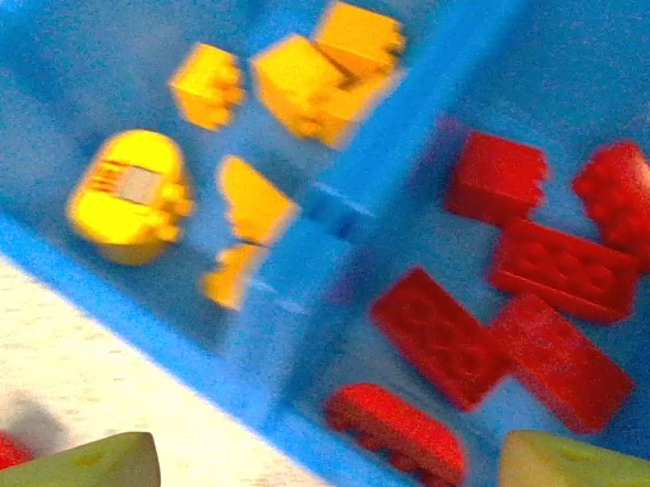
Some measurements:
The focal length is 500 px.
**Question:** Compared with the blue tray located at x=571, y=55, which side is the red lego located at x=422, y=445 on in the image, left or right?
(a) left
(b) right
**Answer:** a

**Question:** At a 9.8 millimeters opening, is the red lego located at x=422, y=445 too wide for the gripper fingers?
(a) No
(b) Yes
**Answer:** b

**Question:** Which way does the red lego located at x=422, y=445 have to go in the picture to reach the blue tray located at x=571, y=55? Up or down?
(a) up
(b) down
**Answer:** a

